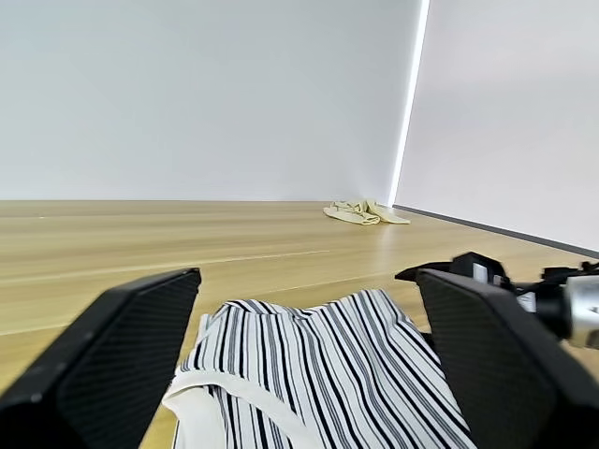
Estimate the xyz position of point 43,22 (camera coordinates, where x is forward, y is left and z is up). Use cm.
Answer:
(50.2, 48.0, 40.3)

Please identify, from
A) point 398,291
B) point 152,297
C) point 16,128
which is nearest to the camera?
point 152,297

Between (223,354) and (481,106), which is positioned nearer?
(223,354)

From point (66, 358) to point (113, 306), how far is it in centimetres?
1.4

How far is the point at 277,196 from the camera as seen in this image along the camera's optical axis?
0.856 metres

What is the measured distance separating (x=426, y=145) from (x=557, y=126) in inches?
13.88

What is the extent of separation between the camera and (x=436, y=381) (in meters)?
0.222

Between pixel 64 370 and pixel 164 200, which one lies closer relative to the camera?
pixel 64 370

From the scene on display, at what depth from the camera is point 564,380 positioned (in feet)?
0.150

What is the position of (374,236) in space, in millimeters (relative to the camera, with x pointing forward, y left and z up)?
(634, -158, 13)

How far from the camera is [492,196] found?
0.854m

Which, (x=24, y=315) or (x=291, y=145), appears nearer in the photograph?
(x=24, y=315)

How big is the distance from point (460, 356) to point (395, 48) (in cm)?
105.2

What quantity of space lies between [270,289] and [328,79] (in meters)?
0.692

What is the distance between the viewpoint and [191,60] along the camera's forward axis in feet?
2.067

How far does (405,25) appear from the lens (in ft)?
2.853

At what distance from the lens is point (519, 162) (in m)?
0.794

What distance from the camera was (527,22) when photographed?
2.424 feet

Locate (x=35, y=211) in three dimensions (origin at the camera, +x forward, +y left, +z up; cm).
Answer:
(51.7, 49.5, 5.5)

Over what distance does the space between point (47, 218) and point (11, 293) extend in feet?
0.884

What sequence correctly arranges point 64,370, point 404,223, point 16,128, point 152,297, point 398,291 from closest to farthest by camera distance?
point 64,370
point 152,297
point 398,291
point 16,128
point 404,223

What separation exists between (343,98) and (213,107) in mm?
385

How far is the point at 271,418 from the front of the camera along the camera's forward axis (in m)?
0.184
